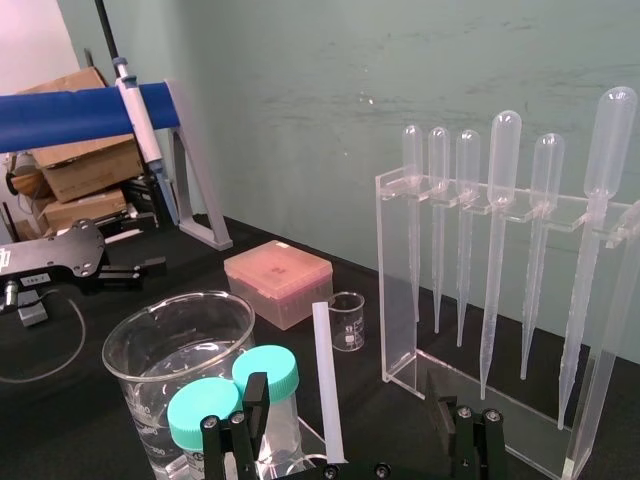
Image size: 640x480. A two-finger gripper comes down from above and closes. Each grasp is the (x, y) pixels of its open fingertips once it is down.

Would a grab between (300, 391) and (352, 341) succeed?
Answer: Yes

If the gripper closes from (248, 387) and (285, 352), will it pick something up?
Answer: No

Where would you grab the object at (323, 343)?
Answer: [[295, 377], [358, 370]]

